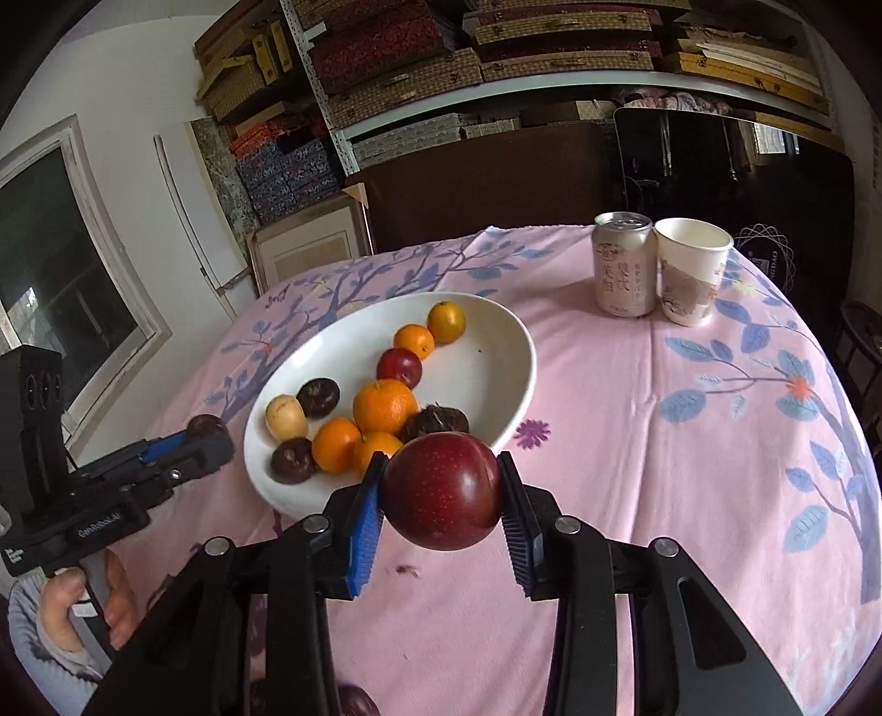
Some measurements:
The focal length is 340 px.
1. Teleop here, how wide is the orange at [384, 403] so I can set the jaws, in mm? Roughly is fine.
44 millimetres.
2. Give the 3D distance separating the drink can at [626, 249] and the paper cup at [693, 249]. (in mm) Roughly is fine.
62 millimetres.
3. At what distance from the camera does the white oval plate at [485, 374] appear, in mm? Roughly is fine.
281 millimetres.
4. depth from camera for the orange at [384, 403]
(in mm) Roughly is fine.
231 millimetres.
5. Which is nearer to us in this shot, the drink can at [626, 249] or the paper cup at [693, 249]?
The paper cup.
